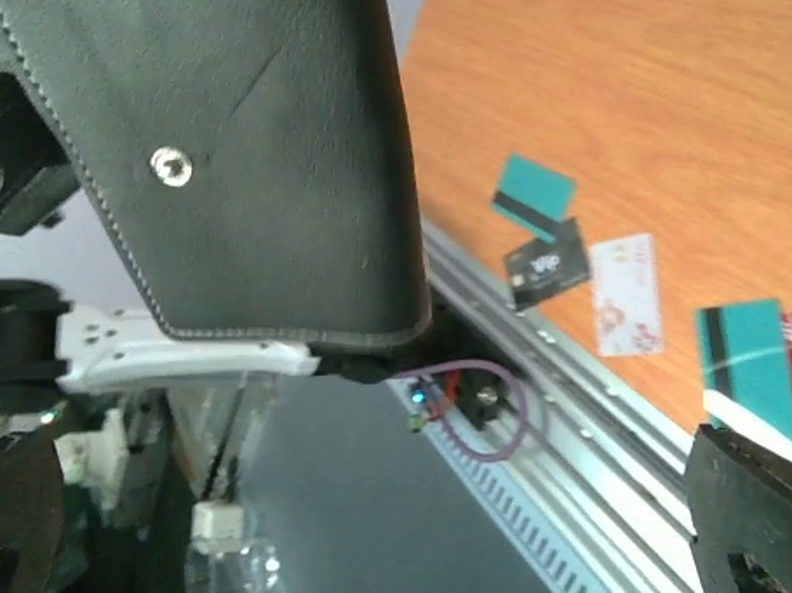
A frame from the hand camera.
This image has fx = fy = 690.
- Which side edge, right or left, would the card holder located at (192,21) leave the frame through if it took the shortest horizontal path out?
= left
- If this photo were placed immediately to the left of another photo, would the card holder located at (192,21) be closer to the join than to this photo's outer edge?
= no
